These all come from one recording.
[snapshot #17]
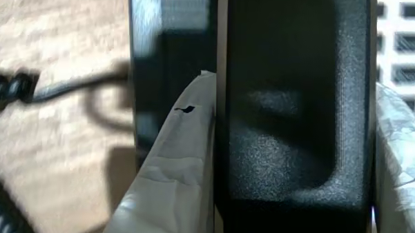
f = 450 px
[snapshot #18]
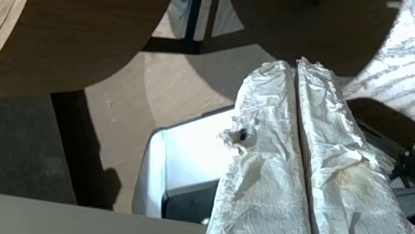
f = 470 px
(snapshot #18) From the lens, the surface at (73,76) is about 46.2 cm away.
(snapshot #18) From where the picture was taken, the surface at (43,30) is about 37.4 cm away.
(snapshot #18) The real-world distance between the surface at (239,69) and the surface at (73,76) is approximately 51.7 cm.
